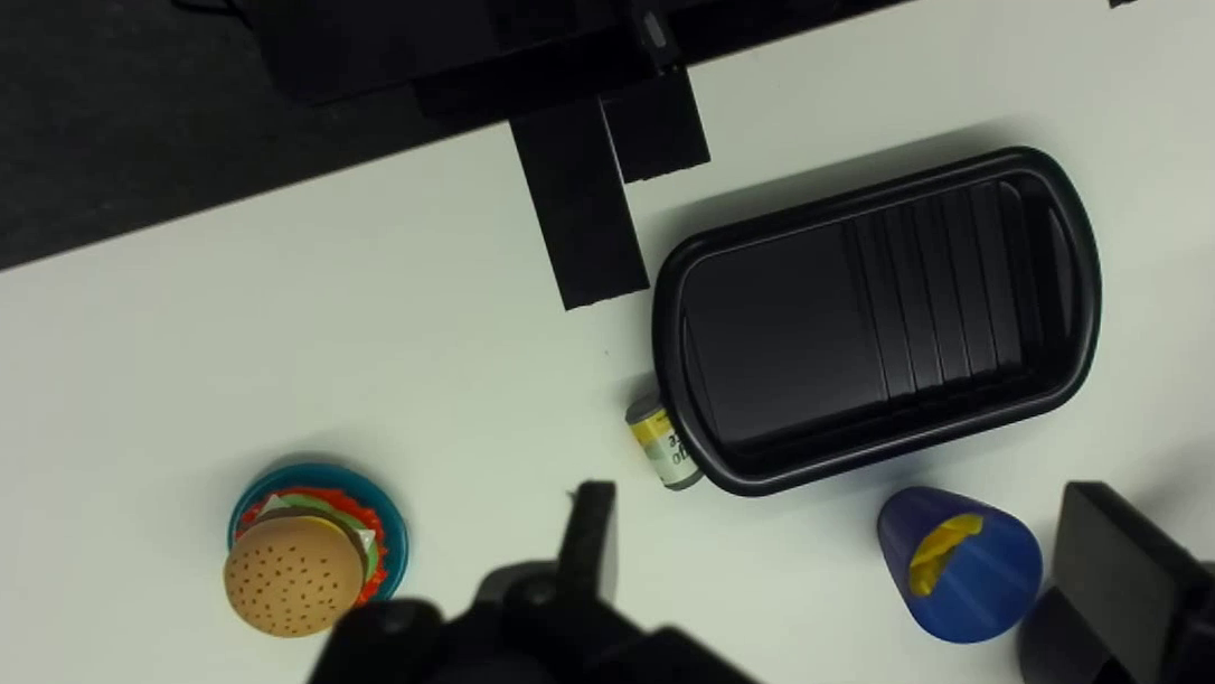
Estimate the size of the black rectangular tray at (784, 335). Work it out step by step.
Actual span ≈ 25.1 cm
Opposite edges: (658, 384), (1098, 262)
Span in pixels = √((1098 - 658)² + (384 - 262)²) = 457 px
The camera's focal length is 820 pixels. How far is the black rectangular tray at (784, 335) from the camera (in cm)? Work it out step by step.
Depth = focal length × actual span / span in pixels = 820 × 25.1 / 457 = 45.0 cm
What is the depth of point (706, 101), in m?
0.456
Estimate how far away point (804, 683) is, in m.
0.548
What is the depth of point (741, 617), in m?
0.530
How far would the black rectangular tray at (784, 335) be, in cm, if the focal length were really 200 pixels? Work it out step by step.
Depth = focal length × actual span / span in pixels = 200 × 25.1 / 457 = 11.0 cm
